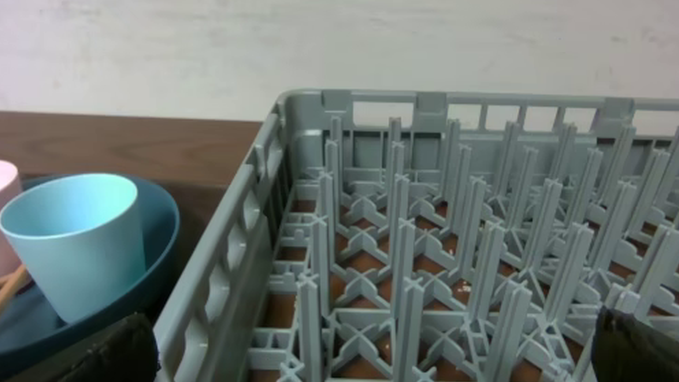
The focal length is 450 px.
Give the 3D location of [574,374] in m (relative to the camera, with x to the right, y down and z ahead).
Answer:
(0.138, 0.107, 0.252)

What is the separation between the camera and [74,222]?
0.308 metres

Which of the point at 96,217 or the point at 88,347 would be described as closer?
the point at 88,347

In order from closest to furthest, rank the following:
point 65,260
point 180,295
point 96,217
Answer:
point 180,295, point 65,260, point 96,217

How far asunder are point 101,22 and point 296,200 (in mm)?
370

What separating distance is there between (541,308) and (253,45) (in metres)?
0.450

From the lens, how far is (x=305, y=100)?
1.404ft

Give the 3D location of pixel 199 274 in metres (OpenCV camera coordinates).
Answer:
(-0.065, 0.039, 0.212)

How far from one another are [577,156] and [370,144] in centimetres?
20.0

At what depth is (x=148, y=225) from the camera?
14.27 inches

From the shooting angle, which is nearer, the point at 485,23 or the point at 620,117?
the point at 620,117

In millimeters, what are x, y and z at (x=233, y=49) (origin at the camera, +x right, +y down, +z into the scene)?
(-134, -180, 572)

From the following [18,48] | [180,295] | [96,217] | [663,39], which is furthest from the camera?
[18,48]

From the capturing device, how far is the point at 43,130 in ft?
1.970

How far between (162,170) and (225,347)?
31.8 centimetres

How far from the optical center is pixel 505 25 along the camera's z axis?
1.683 feet

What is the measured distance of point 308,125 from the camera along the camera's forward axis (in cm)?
44.2

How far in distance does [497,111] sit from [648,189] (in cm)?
19.0

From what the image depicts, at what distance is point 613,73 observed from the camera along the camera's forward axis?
52.2cm

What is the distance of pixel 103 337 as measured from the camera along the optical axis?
0.086m

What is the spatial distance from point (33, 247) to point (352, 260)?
209 millimetres

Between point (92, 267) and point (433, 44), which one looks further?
point (433, 44)

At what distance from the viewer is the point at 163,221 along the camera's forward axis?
354mm
